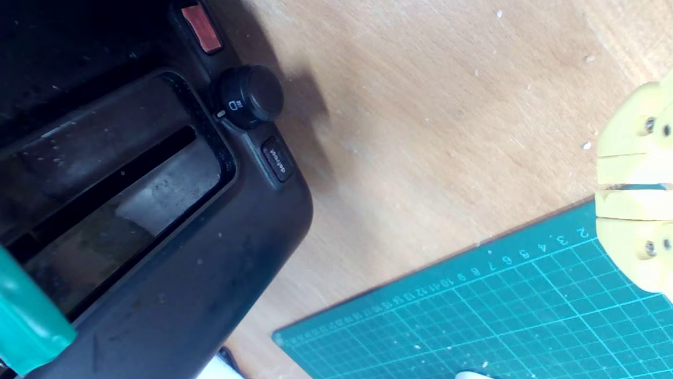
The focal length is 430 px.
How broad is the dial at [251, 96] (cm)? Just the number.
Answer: 4.1
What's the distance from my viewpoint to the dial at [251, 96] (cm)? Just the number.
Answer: 25.3
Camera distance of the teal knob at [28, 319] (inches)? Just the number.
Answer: 5.5
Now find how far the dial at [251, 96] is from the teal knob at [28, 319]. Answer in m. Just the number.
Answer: 0.156
